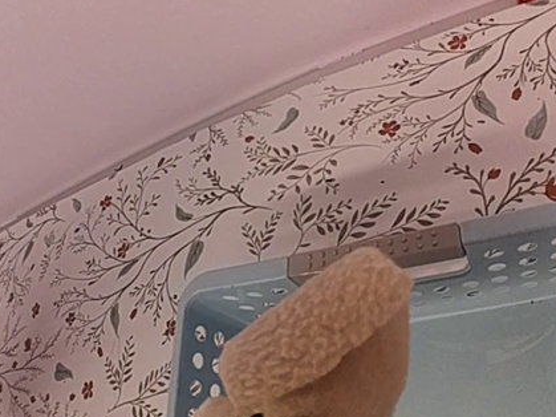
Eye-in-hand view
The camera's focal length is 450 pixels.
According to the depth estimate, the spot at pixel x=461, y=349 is 22.4 centimeters from the camera.
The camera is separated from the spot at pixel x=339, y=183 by 31.7 centimeters.
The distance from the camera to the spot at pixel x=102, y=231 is 43.4 centimeters.
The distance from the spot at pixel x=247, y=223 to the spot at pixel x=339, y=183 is 7.7 centimeters.
